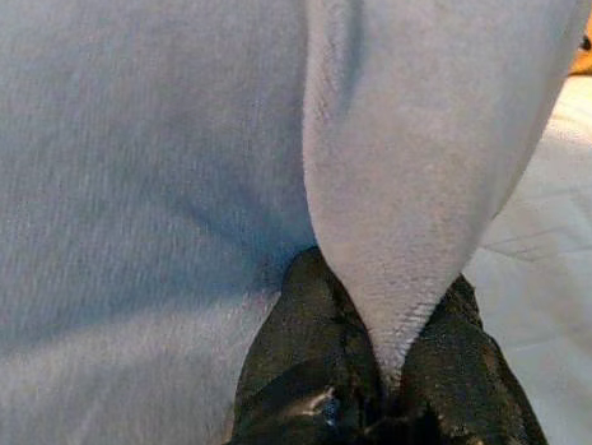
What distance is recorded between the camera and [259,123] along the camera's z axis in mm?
81

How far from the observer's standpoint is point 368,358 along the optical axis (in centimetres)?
6.5

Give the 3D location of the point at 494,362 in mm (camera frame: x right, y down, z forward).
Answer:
(25, 18, 64)

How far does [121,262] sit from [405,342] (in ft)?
0.15

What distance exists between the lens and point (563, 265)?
10.56 inches

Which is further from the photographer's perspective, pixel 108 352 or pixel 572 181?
pixel 572 181

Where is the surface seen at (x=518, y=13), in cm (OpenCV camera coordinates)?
(3.2, -3.0, 7.2)

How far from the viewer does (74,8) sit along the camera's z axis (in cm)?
8.3

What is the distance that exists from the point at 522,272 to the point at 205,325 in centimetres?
23.5

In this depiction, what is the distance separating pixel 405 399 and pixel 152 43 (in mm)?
64

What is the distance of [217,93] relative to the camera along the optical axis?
3.19 inches

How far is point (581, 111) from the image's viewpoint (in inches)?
13.53

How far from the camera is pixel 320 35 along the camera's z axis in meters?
0.07

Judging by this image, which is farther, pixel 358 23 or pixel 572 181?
pixel 572 181

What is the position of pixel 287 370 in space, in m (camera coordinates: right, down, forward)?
(-0.001, 0.019, 0.065)

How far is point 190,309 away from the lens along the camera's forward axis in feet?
0.29

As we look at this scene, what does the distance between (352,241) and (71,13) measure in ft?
0.19

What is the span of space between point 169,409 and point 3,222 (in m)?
0.04

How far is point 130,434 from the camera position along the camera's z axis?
0.08m
